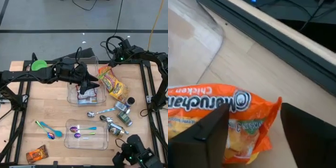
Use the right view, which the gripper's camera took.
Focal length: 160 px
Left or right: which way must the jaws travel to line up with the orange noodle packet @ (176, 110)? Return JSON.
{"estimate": "left"}
